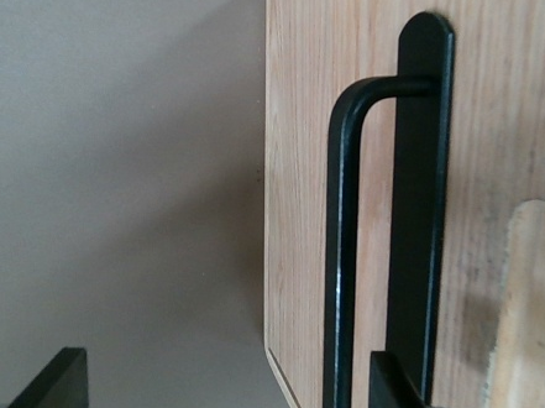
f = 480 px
Input: how far away is the spot at pixel (x=68, y=178) from the camera in this shot
Output: 36.9 centimeters
Input: Depth of the spot at pixel (x=111, y=29) from the viewer?
Output: 34.9 centimeters
Input: Camera distance of the bar at (x=337, y=271)?
Output: 16.3 centimeters
Input: How far apart, point to point, are the bar at (x=337, y=271) and the spot at pixel (x=497, y=113)?
Output: 6.9 centimeters
